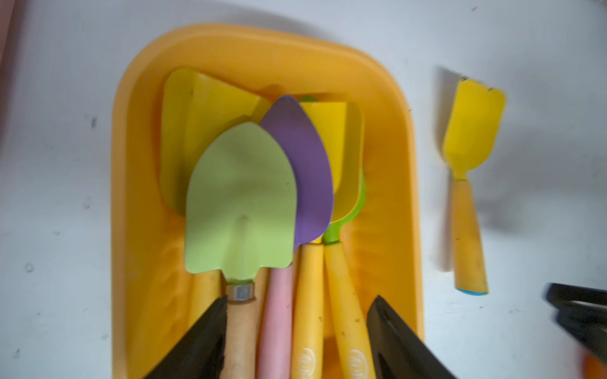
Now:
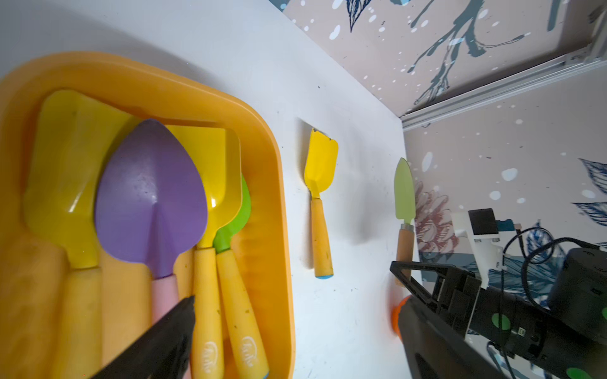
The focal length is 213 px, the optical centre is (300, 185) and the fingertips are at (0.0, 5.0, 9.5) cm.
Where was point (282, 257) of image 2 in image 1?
[411, 261]
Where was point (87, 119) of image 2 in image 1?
[202, 99]
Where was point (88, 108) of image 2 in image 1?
[202, 86]
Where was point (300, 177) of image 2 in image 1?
[436, 149]
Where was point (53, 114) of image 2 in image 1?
[173, 96]
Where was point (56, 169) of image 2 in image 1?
[181, 153]
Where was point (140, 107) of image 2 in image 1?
[251, 81]
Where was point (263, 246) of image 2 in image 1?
[382, 242]
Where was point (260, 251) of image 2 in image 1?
[378, 249]
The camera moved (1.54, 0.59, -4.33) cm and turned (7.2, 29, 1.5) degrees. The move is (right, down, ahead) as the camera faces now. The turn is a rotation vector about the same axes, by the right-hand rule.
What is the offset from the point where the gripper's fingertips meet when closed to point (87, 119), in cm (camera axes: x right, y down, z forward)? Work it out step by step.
Match in image 1: (202, 99)
Lens distortion: small
Without the rotation = (202, 99) rotated by (-7.2, -29, -1.5) degrees = (20, 100)
Parallax in x = 20 - 87 = -67 px
Pixels from centre = 20 - 300 = -280 px
Depth = (focal length * move right - pixels from centre * move ahead) / parallax = (213 * 1.54 - (-280) * (-4.33)) / (-67) = (328.02 - 1212.4) / (-67) = -884.38 / (-67) = 13.2 cm
Right of the camera ≈ -13.2 cm
Down from the camera ≈ -3.8 cm
From the fingertips = (right, down, depth) - fingertips = (-13.2, -3.8, 13.2) - (0.0, 5.0, 9.5) = (-13.2, -8.8, 3.7) cm
Between the fingers? no
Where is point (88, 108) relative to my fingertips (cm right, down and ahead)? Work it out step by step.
Match in image 1: (202, 86)
Lens distortion: small
Without the rotation = (202, 86) rotated by (-7.2, -29, -1.5) degrees = (22, 82)
Parallax in x = 22 - 88 = -66 px
Pixels from centre = 22 - 300 = -278 px
Depth = (focal length * move right - pixels from centre * move ahead) / parallax = (213 * 1.54 - (-278) * (-4.33)) / (-66) = (328.02 - 1203.74) / (-66) = -875.72 / (-66) = 13.3 cm
Right of the camera ≈ -13.3 cm
Down from the camera ≈ -4.5 cm
From the fingertips = (right, down, depth) - fingertips = (-13.3, -4.5, 13.3) - (0.0, 5.0, 9.5) = (-13.3, -9.5, 3.8) cm
Between the fingers? no
